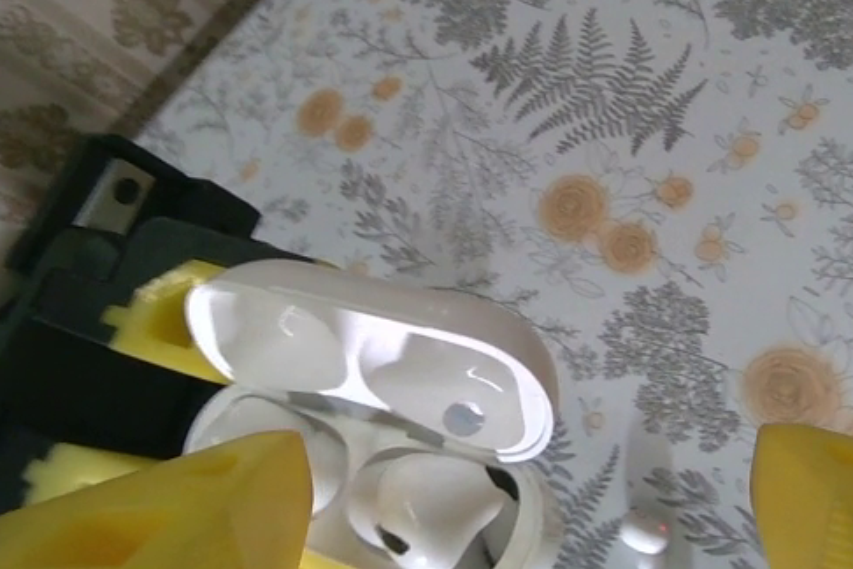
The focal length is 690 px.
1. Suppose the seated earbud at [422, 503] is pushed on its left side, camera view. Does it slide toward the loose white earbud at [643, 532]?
yes
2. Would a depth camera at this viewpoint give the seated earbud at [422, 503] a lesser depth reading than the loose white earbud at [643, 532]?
yes
